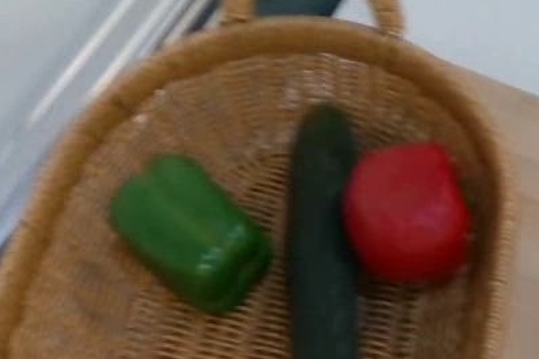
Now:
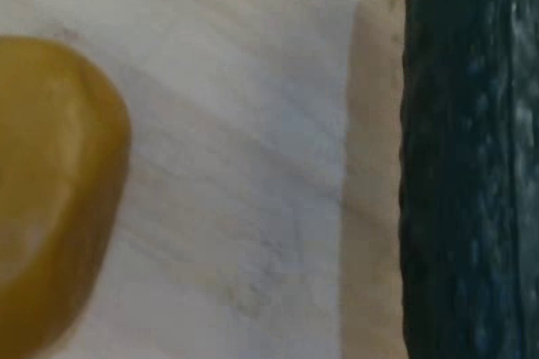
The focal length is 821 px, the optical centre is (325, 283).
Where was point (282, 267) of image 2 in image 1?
out of view
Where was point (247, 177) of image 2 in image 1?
out of view
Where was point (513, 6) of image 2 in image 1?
out of view
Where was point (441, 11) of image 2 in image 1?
out of view
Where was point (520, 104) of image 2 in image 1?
out of view
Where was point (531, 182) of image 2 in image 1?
out of view
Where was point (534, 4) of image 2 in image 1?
out of view
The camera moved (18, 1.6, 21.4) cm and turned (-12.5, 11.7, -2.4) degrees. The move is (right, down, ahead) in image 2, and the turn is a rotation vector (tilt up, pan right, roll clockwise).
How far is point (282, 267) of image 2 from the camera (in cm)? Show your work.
In image 1: out of view, so can't triangulate
Depth: about 24.0 cm
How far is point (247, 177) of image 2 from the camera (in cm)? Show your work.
In image 1: out of view, so can't triangulate
Depth: about 24.6 cm
